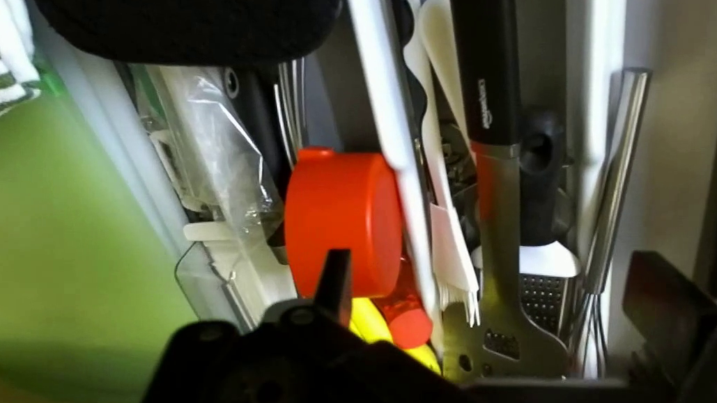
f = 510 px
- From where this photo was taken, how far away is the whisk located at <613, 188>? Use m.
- That's 0.277 metres.
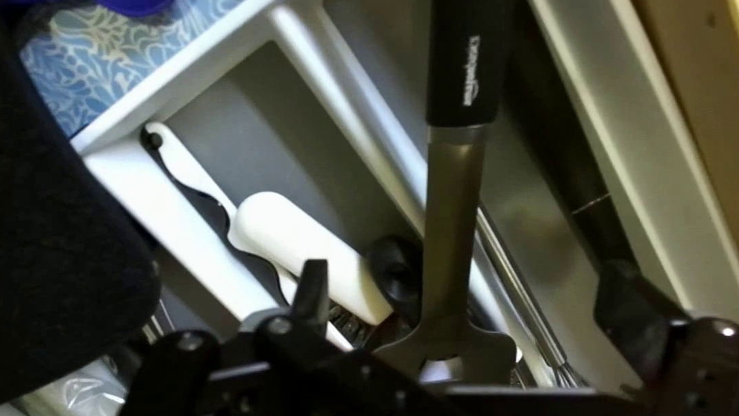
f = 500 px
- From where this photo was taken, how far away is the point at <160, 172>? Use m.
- That's 0.253 metres.
